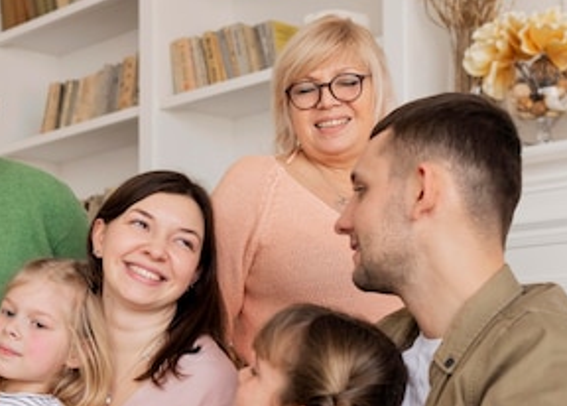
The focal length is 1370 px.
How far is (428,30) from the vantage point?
3.76 m

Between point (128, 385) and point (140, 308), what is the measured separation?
0.13 m

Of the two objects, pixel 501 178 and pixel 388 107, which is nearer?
pixel 501 178

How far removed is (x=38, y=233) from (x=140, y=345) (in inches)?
17.5

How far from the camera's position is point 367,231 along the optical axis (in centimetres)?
167

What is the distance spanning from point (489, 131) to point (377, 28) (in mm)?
2657

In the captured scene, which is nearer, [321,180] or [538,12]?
[321,180]

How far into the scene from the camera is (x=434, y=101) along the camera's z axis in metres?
1.69

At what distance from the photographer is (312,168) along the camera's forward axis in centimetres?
249

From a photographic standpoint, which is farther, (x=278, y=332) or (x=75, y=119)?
(x=75, y=119)

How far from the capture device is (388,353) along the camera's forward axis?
1801mm

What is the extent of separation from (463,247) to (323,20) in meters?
0.95

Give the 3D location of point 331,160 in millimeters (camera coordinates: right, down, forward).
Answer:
(85, -75, 2475)

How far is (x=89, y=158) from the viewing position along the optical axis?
5483 millimetres

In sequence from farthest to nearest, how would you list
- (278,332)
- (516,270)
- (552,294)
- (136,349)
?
(516,270), (136,349), (278,332), (552,294)

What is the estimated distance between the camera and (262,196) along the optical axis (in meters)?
2.43

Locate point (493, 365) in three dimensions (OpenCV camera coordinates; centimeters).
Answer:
(23, 18, 150)

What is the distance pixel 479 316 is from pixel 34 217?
3.94 feet

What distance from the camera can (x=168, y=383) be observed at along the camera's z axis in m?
2.13

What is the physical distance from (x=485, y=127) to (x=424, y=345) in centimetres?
32

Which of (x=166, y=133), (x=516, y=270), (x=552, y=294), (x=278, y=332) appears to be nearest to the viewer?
(x=552, y=294)

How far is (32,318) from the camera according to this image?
2.22 meters

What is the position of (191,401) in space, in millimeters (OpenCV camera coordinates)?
(-141, 305, 2104)
